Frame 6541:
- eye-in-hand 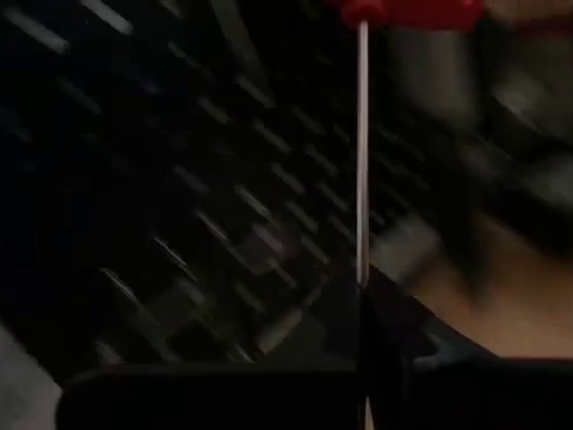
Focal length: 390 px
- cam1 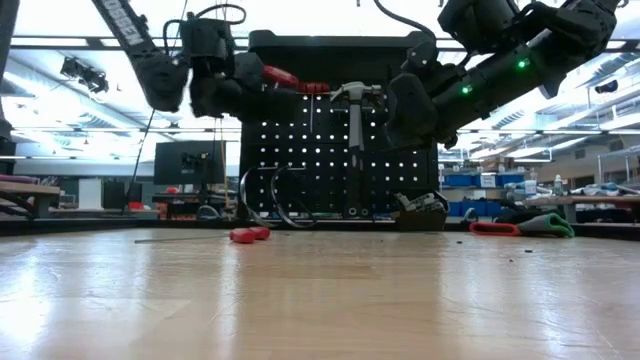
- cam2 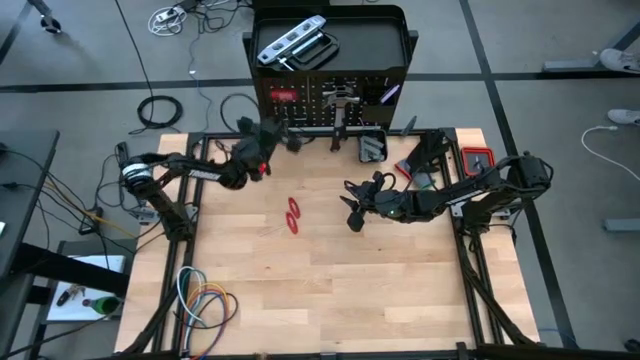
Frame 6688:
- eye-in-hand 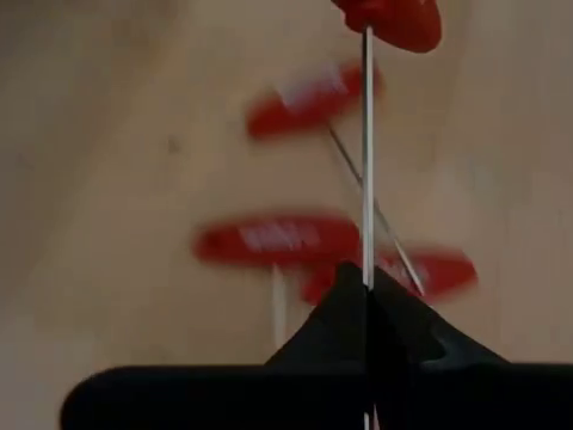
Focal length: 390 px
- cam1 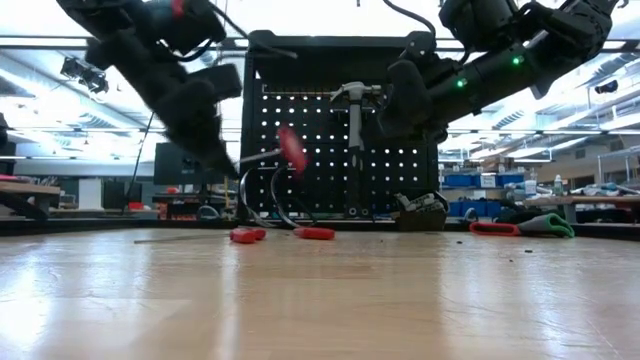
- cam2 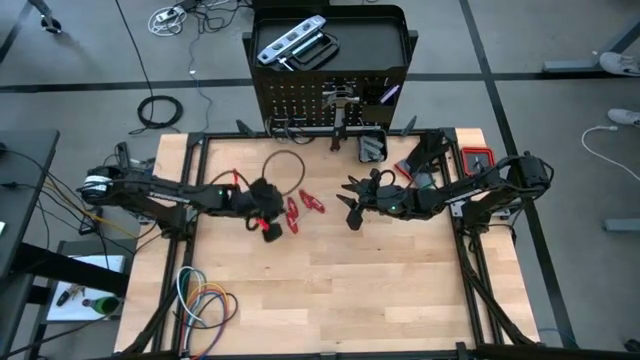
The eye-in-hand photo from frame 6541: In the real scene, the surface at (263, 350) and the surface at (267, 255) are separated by 2.7 inches, point to point.
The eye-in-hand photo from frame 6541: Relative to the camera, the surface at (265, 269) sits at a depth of 10.8 inches.
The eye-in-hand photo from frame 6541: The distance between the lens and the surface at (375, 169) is 12.5 inches.
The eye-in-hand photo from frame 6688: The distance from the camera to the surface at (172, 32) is 10.1 inches.
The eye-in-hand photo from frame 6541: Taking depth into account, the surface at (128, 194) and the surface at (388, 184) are 8.1 inches apart.
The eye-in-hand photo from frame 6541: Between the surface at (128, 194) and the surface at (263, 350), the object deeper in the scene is the surface at (263, 350).
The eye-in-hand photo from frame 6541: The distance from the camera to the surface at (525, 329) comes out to 11.3 inches.
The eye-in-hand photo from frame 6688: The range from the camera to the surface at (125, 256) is 8.1 inches.
